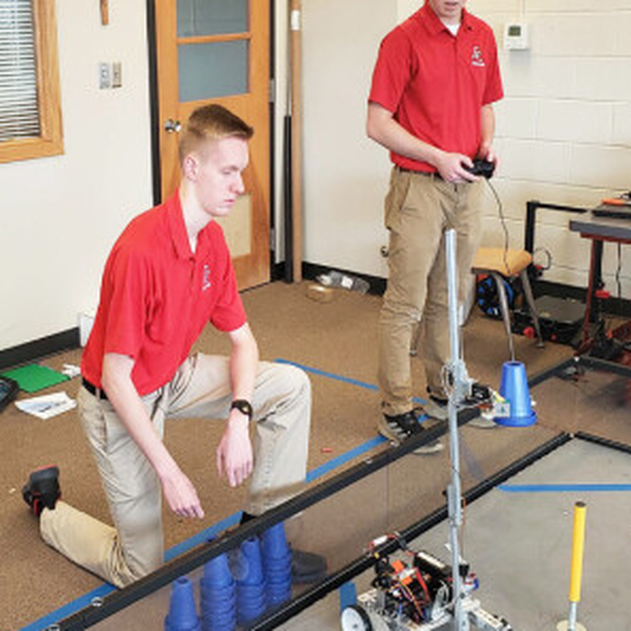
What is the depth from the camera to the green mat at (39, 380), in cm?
485.9
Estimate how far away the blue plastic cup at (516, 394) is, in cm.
235.0
